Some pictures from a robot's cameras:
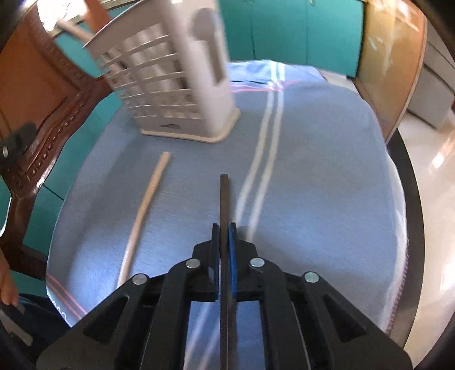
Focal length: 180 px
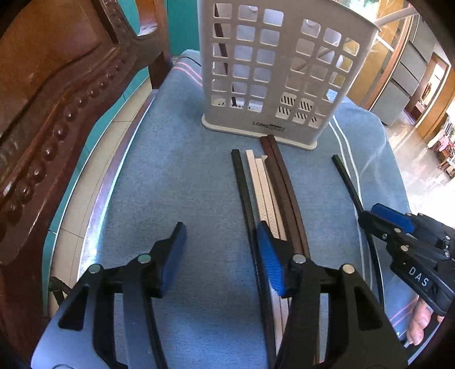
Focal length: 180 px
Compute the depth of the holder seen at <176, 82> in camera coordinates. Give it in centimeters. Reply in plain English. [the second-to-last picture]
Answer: The holder seen at <176, 82> sits 12.8 cm from the camera.
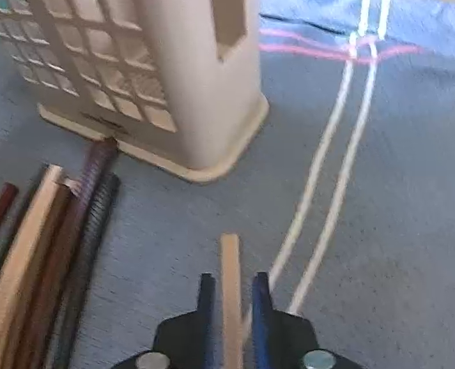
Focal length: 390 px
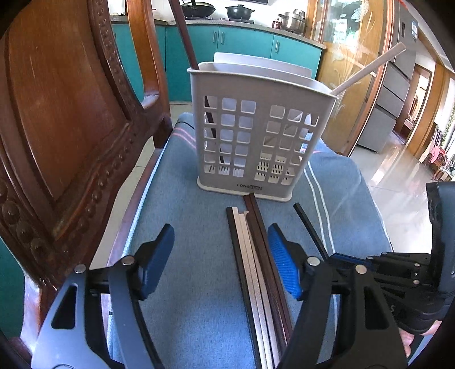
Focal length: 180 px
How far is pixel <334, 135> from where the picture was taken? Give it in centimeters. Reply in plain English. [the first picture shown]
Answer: The z-distance from the camera to pixel <334, 135> is 15.0 cm.
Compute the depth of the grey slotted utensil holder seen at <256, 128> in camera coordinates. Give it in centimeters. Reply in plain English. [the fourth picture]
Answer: From the lens, the grey slotted utensil holder seen at <256, 128> is about 15.2 cm away.
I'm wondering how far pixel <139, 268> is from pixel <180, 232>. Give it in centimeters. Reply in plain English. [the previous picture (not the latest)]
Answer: distance from pixel <180, 232> to pixel <139, 268> is roughly 2.3 cm
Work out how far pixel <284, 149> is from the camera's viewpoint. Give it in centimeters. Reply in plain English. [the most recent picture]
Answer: Along the camera's viewing axis, pixel <284, 149> is 16.6 cm out.
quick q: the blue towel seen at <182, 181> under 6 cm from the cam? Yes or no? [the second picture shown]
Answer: No
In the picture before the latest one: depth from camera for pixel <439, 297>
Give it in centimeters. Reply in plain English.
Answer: In camera coordinates, pixel <439, 297> has a depth of 13.5 cm.
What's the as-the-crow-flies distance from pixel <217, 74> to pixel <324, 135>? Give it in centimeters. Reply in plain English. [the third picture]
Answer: The straight-line distance between pixel <217, 74> and pixel <324, 135> is 6.6 cm.
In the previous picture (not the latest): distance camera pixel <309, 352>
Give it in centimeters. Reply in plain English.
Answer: From the lens, pixel <309, 352> is about 8.2 cm away.
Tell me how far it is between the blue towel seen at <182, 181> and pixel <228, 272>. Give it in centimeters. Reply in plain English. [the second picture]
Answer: A string stretched from the blue towel seen at <182, 181> to pixel <228, 272> would measure 7.4 cm.
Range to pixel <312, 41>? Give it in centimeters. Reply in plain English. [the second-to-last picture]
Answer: The depth of pixel <312, 41> is 22.4 cm.
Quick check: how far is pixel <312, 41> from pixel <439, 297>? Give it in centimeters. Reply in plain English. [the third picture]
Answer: The actual distance between pixel <312, 41> and pixel <439, 297> is close to 16.2 cm.
